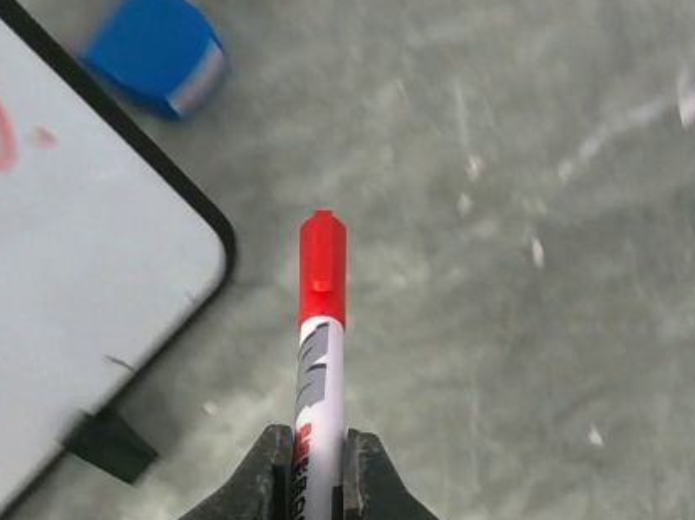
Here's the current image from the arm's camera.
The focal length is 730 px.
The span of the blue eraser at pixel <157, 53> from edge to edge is 0.05 m.
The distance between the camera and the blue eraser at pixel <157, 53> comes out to 0.27 m.
